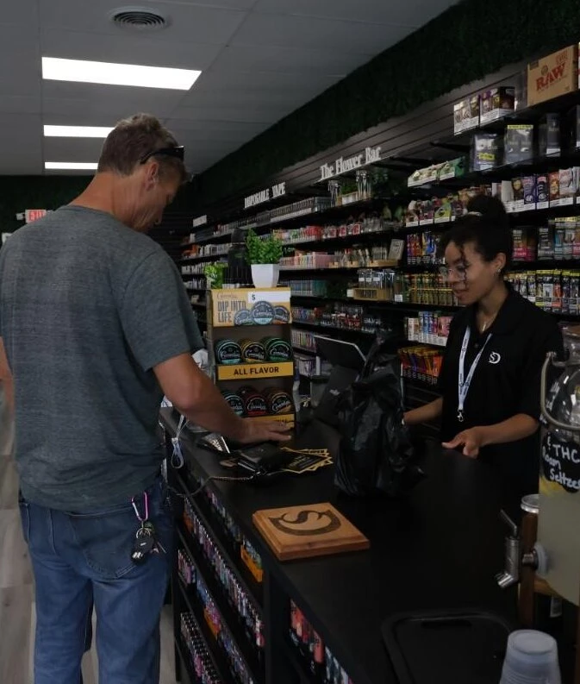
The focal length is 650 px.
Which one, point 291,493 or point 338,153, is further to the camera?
point 338,153

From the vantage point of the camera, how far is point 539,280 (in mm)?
3723

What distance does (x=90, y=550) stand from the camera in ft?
5.46

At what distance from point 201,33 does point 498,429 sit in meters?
4.11

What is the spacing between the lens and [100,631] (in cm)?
172

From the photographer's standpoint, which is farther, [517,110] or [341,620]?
[517,110]

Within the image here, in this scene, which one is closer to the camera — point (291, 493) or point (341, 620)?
point (341, 620)

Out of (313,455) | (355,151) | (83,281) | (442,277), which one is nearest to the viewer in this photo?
(83,281)

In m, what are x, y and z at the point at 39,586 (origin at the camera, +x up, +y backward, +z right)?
(-0.66, -1.76, -0.67)

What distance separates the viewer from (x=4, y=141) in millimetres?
9180

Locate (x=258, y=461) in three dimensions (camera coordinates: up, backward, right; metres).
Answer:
(-0.34, -1.88, -0.09)

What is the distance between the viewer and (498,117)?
12.6 feet

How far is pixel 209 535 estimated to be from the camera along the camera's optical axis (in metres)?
2.27

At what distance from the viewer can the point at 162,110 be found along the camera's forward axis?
293 inches

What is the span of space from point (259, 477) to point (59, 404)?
58cm

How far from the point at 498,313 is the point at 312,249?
5.02m

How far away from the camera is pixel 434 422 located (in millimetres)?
4758

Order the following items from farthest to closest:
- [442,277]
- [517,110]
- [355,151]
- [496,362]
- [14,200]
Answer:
[14,200] > [355,151] > [442,277] > [517,110] > [496,362]

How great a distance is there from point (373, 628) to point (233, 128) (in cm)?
819

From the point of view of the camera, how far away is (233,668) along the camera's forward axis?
7.16 feet

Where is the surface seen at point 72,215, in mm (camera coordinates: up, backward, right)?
(310, -1601, -531)

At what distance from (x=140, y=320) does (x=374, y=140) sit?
4807 millimetres

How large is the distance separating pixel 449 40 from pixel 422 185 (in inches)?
43.0
